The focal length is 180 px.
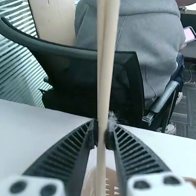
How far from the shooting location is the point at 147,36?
19.61 inches

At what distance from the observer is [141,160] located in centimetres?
9.0

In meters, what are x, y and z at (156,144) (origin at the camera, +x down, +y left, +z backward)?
(0.103, -0.132, -0.414)

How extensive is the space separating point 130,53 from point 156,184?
34.6cm

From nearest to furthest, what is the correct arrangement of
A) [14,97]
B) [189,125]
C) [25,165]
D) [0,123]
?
[25,165]
[0,123]
[14,97]
[189,125]

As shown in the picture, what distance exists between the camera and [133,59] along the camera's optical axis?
0.40m

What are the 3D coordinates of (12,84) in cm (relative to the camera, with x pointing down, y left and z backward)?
(-7.0, 43.8, -97.3)

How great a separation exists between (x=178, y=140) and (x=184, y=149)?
2.4 cm

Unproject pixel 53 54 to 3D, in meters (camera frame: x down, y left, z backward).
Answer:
(-0.101, 0.103, -0.433)

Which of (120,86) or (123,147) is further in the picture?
(120,86)

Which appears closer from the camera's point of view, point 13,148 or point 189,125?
point 13,148

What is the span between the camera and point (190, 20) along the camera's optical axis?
148.0 cm

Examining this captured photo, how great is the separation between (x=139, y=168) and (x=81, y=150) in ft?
0.11

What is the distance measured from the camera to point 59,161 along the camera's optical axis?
91 millimetres

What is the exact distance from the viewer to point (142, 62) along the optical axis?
1.691 ft

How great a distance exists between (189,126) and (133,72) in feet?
3.87

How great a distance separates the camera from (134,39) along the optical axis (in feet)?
1.66

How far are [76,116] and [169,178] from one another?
1.416 feet

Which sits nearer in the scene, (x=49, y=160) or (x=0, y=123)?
(x=49, y=160)

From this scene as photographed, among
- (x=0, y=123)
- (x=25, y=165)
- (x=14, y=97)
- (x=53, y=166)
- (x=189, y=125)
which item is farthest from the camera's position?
(x=189, y=125)

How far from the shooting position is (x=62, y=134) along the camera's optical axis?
45.8 cm

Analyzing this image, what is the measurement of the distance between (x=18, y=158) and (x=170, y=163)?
1.076 feet

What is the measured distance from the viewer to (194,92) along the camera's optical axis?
169.0 centimetres
